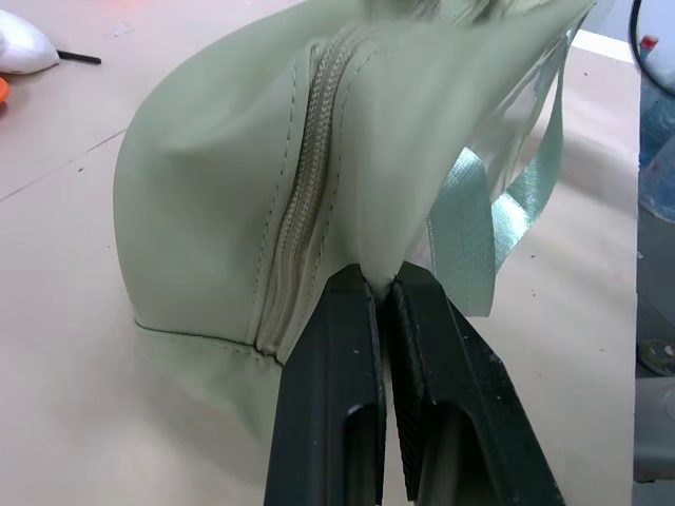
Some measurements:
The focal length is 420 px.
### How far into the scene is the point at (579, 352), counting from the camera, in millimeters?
roughly 233 millimeters

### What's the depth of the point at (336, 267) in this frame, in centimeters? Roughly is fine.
roughly 10 centimeters

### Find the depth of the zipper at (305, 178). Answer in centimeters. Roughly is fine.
roughly 10 centimeters

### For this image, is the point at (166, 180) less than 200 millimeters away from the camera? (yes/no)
yes

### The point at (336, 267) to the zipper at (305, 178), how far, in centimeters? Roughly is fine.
roughly 2 centimeters

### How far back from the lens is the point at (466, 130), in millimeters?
roughly 89 millimeters

